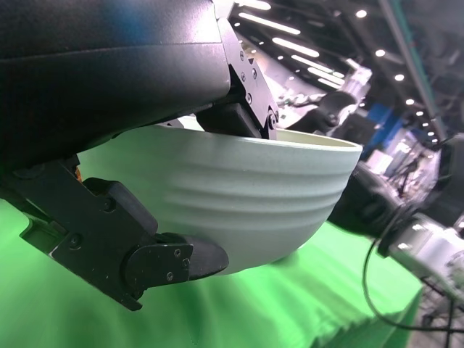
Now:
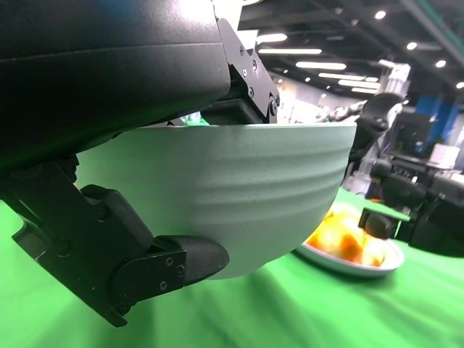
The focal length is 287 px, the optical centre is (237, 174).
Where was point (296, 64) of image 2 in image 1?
[273, 39]
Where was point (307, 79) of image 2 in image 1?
[280, 57]
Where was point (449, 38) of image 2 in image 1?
[412, 56]
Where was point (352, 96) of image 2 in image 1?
[317, 86]
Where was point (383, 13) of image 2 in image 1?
[364, 13]
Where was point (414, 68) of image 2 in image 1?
[376, 75]
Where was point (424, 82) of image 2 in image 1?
[382, 90]
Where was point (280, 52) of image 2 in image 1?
[260, 22]
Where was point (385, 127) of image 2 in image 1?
[335, 124]
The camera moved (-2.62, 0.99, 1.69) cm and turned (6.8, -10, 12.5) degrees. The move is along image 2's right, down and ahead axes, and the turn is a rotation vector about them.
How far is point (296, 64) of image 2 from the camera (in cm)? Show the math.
Same point in image 1: (273, 39)
Lens distortion: small
With the camera's turn undone = (273, 39) rotated by (-6.8, 10, -12.5) degrees = (296, 66)
Disparity in y = 66 - 64 = 2 px, too small to triangulate
Estimated depth: about 562.9 cm
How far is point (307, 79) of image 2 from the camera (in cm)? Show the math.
Same point in image 1: (280, 57)
Lens distortion: small
With the camera's turn undone = (280, 57) rotated by (-6.8, 10, -12.5) degrees = (307, 80)
Disparity in y = 80 - 79 = 1 px, too small to triangulate
Estimated depth: about 565.3 cm
